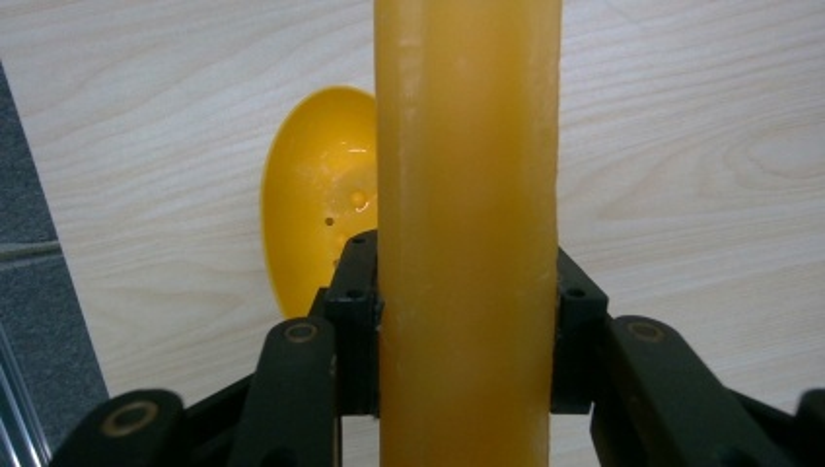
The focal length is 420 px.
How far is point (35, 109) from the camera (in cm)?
20.7
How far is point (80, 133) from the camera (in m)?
0.210
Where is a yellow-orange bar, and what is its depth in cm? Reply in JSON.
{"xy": [466, 51], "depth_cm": 6.5}
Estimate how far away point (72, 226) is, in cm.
21.5
